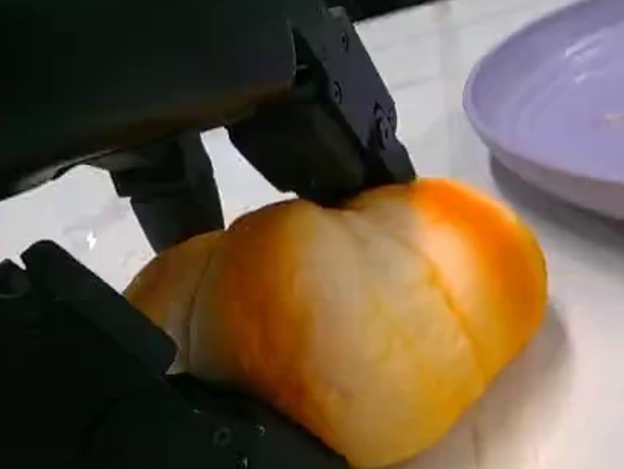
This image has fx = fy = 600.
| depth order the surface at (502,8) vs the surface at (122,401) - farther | The surface at (502,8) |
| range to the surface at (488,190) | 215mm |
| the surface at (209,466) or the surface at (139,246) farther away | The surface at (139,246) |
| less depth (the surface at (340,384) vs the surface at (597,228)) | The surface at (340,384) |
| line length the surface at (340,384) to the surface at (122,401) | 37mm |
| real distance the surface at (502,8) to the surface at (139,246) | 289mm |
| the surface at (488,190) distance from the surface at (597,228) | 45mm |
